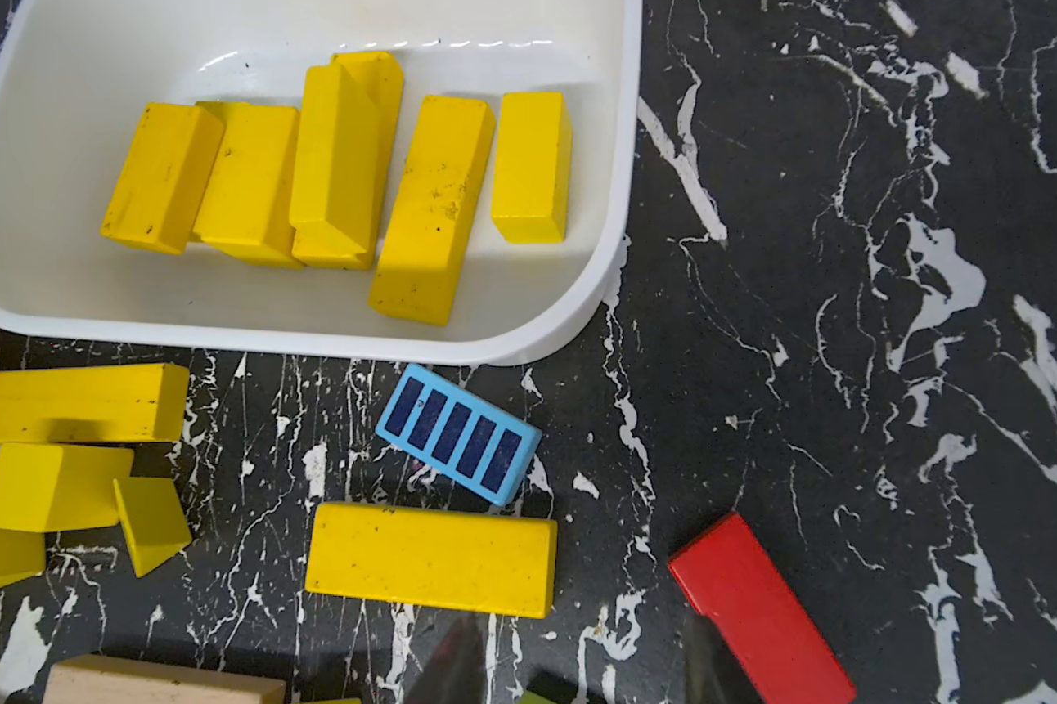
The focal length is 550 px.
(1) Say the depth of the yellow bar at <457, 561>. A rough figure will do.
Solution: roughly 20 centimetres
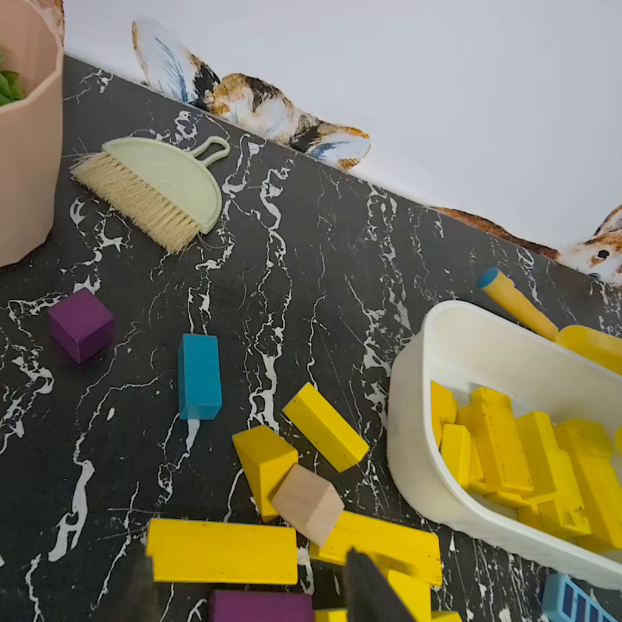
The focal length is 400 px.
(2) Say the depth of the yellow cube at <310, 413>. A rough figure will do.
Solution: roughly 28 centimetres
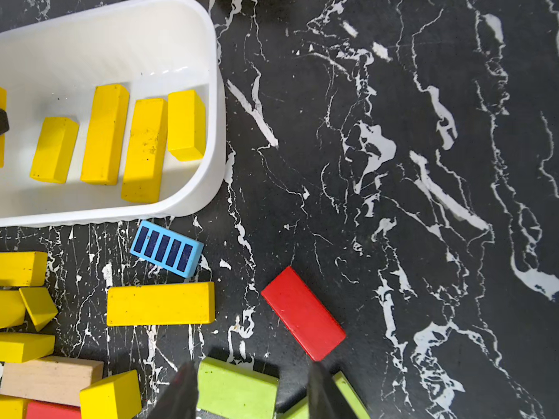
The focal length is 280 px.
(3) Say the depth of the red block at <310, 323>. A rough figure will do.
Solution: roughly 20 centimetres
